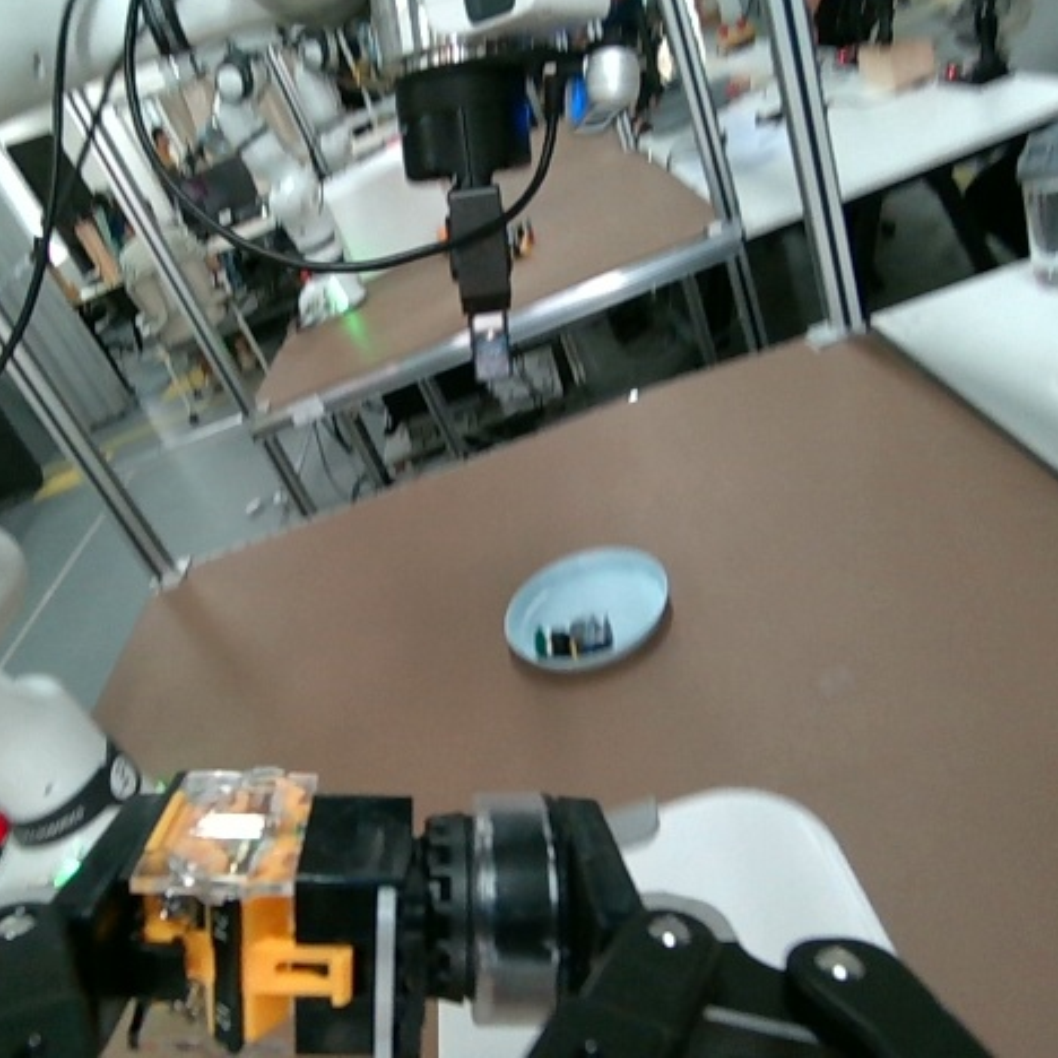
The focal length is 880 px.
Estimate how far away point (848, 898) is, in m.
0.451
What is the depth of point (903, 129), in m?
2.018
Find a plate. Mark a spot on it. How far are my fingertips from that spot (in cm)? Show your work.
Where the fingertips would meet: pixel (370, 837), depth ≈ 16.4 cm
Plate: pixel (620, 584), depth ≈ 97.6 cm
Forward = object depth − fingertip depth = 97.6 − 16.4 = 81.2 cm
Right of the fingertips ≈ 22.5 cm
Down from the fingertips ≈ 1.3 cm
Total distance = √(forward² + right² + down²) = √(81.2² + 22.5² + 1.3²) = 84.3 cm
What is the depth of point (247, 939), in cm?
12.5
